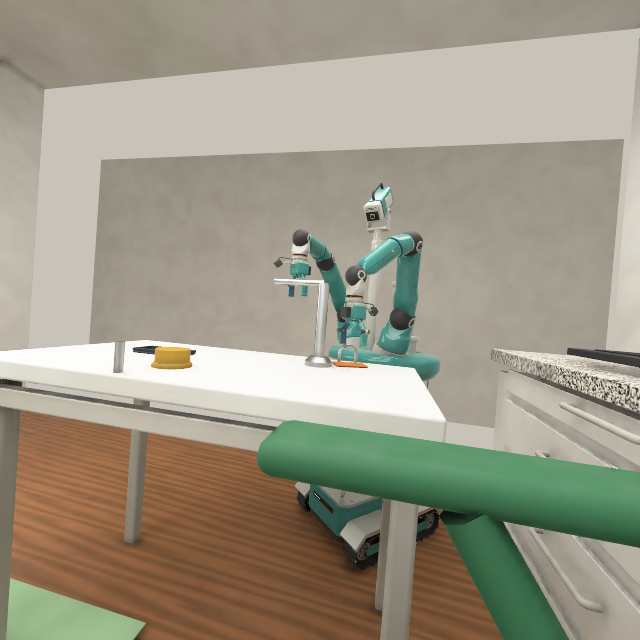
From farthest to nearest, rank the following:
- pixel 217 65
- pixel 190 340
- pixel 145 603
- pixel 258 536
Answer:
pixel 190 340 > pixel 217 65 > pixel 258 536 > pixel 145 603

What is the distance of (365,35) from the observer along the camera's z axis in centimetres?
205.0

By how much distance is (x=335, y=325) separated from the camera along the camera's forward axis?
11.413ft

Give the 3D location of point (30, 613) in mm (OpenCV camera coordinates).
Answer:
(-905, 918, 960)

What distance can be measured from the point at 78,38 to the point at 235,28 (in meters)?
1.213

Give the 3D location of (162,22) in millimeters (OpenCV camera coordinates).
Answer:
(-1061, -2004, 2066)

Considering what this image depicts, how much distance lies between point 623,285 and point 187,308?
4.043 metres

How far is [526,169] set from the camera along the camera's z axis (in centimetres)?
307.9

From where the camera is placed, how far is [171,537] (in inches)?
52.48

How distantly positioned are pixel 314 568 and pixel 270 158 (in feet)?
12.573

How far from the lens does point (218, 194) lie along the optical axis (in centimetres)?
379.0

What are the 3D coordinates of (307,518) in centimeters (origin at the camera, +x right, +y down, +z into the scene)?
(-6.2, 98.7, 152.5)

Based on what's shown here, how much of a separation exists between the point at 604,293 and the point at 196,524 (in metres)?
3.820

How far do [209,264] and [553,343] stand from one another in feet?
12.695

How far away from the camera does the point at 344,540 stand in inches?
51.52

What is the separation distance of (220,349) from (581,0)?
2738 mm

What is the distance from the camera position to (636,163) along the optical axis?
71.32 inches

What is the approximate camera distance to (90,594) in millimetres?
1048

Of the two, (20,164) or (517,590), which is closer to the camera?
(517,590)

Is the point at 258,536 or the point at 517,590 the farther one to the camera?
the point at 258,536

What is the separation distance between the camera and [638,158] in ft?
5.904

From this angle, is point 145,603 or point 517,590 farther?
point 145,603

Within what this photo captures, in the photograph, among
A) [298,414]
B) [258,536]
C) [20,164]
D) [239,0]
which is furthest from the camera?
[20,164]
